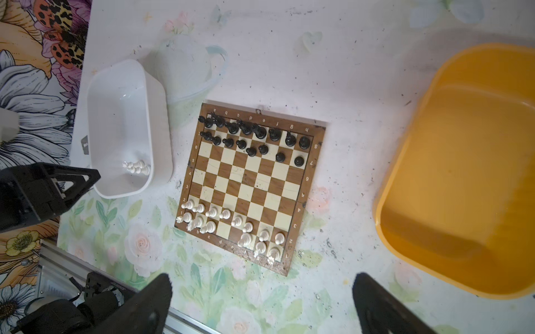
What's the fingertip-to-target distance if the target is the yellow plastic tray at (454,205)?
~313 mm
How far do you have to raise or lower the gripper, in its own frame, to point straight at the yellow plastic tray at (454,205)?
down: 63 mm
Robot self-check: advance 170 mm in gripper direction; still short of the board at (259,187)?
yes
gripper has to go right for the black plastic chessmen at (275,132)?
yes
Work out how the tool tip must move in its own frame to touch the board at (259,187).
left: 2 mm / down: 77 mm / forward: 225 mm
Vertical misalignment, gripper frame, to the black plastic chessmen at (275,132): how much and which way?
up: 10 mm
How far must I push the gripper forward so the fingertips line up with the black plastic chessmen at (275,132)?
~238 mm
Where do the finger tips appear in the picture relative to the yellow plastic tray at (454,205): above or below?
below
